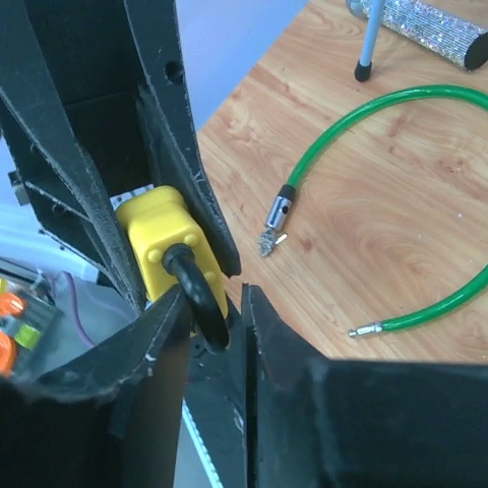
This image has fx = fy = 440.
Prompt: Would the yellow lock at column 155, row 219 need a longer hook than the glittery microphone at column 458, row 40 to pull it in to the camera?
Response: no

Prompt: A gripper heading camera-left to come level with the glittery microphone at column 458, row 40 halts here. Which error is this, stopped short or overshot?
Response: overshot

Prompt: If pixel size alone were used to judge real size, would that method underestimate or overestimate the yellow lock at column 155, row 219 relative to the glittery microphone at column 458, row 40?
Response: overestimate

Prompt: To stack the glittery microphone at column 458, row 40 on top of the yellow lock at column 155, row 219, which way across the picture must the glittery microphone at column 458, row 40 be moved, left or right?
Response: left

